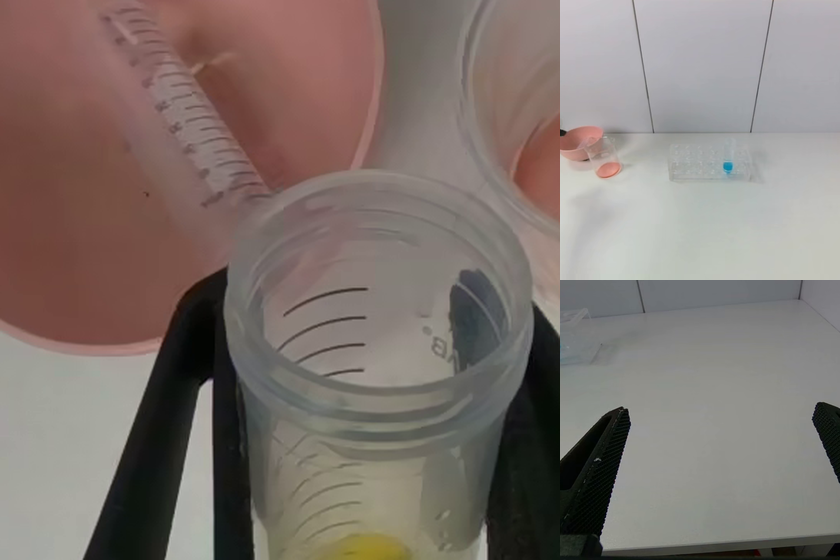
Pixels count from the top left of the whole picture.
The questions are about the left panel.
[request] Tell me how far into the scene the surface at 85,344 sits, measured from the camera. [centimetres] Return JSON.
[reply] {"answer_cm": 25.9}
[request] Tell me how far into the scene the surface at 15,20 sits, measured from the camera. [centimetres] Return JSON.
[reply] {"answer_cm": 30.5}
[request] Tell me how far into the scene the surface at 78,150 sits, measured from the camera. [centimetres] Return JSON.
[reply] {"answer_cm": 32.8}
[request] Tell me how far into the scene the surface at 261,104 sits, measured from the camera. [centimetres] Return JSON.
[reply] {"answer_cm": 32.0}
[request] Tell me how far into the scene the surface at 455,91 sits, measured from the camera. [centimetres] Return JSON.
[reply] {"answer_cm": 31.1}
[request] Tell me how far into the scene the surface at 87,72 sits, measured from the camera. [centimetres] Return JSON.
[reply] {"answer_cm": 32.4}
